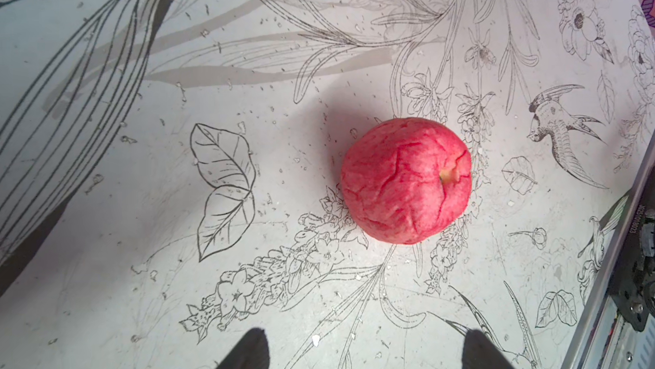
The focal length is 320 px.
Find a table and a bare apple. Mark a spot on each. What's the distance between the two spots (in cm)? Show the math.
Table: pixel (122, 231), depth ≈ 15.0 cm
Bare apple: pixel (406, 180), depth ≈ 15.8 cm
Gap in the image plane ≈ 13.4 cm
Depth gap = 15.8 - 15.0 = 0.8 cm
Distance = √(gap in the image plane² + depth gap²) = √(13.4² + 0.8²) = 13.4 cm
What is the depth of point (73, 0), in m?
0.149
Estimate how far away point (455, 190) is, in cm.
16.7
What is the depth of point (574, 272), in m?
0.325
